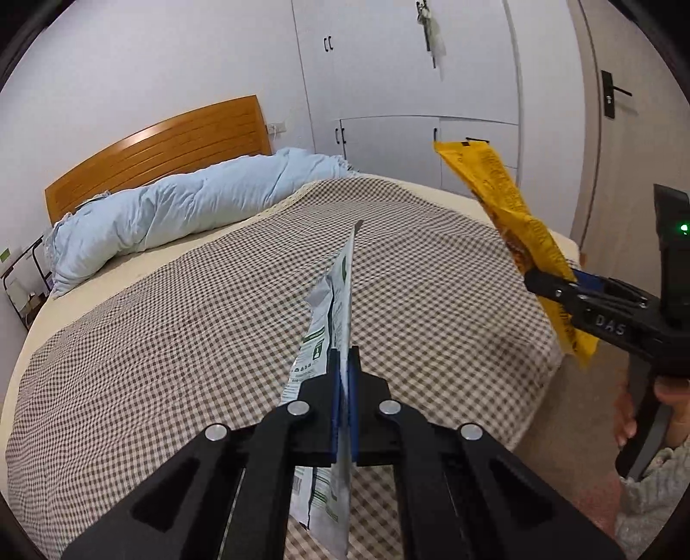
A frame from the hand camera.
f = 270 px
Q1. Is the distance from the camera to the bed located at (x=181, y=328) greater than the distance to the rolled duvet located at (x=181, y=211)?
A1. No

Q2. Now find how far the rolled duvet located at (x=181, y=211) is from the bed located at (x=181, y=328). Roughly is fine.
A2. 512mm

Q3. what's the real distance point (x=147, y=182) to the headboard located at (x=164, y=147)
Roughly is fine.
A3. 265mm

